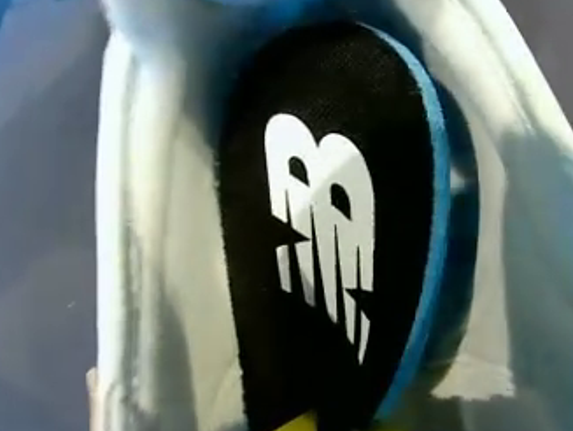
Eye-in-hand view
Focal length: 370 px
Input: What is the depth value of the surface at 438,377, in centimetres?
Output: That's 11.9 centimetres.
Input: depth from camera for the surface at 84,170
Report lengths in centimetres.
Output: 18.0 centimetres from the camera.
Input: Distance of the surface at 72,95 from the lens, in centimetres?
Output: I'd say 19.5 centimetres.
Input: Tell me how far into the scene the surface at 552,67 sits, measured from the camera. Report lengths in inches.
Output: Roughly 4.8 inches from the viewpoint.
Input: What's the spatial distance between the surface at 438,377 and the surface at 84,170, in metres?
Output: About 0.198 metres apart.
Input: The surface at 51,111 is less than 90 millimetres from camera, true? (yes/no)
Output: no
